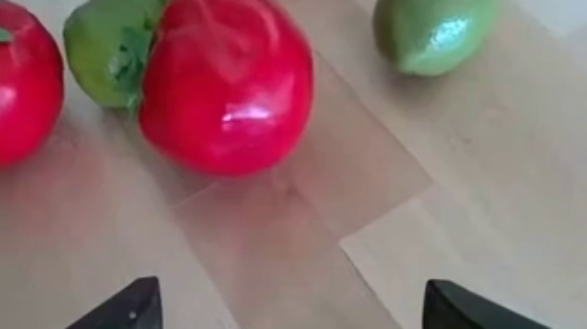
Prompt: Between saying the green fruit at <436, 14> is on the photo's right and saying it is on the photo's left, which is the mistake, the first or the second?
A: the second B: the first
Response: A

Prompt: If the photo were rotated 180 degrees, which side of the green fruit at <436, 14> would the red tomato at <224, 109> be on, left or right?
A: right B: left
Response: A

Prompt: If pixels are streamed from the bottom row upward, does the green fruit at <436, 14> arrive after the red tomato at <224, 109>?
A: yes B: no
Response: A

